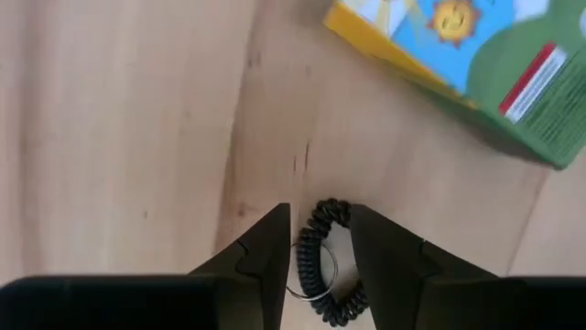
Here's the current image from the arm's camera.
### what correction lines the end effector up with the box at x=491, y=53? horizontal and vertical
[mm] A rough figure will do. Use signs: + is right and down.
[50, -57]

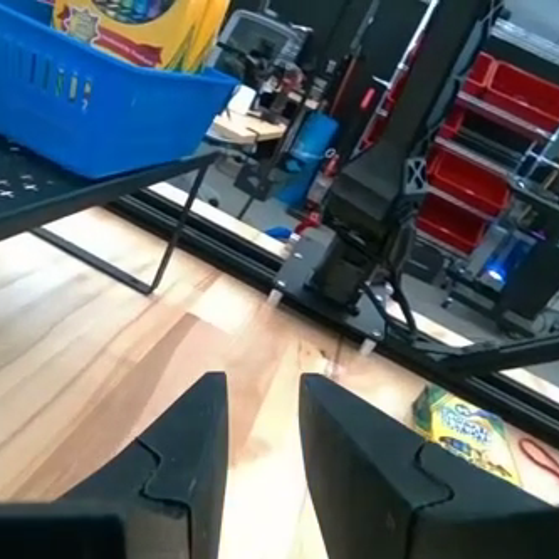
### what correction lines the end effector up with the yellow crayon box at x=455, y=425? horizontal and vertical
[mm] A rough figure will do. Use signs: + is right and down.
[188, 190]

